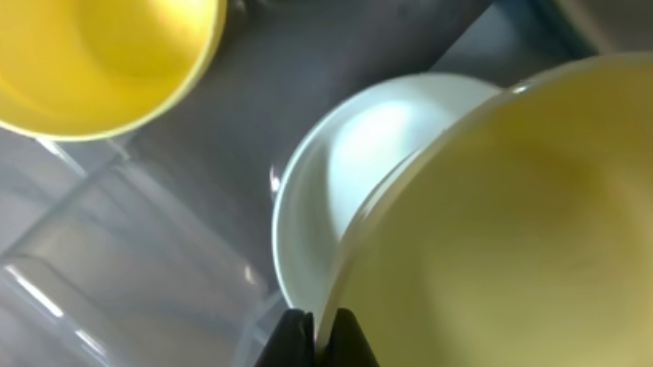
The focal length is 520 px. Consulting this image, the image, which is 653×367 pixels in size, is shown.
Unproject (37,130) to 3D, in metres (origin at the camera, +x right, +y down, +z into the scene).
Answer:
(-0.071, -0.013, 0.124)

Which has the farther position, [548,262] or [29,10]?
[29,10]

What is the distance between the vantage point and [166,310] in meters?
0.256

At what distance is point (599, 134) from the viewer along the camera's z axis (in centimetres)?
12.1

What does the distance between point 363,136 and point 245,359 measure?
0.130 meters

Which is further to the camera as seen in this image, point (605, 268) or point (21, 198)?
point (21, 198)

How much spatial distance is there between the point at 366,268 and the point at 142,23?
0.461 feet

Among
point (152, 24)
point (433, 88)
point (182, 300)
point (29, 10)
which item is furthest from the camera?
point (182, 300)

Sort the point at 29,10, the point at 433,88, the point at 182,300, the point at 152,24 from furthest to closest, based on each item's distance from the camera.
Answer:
the point at 182,300 > the point at 433,88 > the point at 152,24 > the point at 29,10

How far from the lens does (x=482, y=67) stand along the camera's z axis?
24.4cm

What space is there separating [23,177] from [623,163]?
23.8 centimetres

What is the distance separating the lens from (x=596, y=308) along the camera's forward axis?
0.132 metres

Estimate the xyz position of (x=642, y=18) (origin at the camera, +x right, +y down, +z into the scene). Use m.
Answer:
(0.153, -0.080, 0.250)

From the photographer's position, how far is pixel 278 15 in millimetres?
231

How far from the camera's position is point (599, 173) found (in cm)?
12.6

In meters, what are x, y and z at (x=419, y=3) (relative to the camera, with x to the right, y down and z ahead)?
(0.043, -0.083, 0.236)

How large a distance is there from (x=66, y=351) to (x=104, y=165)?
97 millimetres

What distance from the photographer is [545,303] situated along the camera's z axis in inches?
5.11

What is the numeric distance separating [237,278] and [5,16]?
15.2 centimetres

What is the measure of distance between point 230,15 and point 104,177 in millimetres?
95

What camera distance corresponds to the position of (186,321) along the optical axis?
25.8cm

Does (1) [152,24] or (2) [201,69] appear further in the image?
(1) [152,24]

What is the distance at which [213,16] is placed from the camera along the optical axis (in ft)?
0.421
